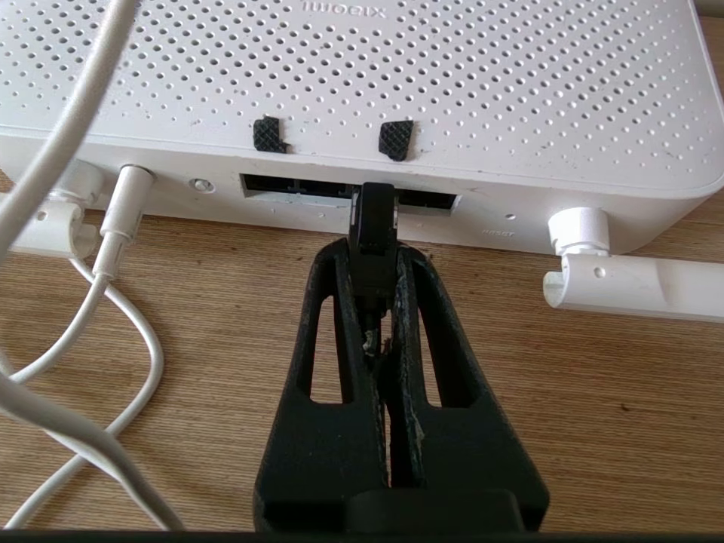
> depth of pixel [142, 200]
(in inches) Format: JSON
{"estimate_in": 5.2}
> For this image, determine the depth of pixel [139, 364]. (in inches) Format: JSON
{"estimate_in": 5.3}
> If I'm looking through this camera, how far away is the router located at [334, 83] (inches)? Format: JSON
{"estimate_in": 5.3}
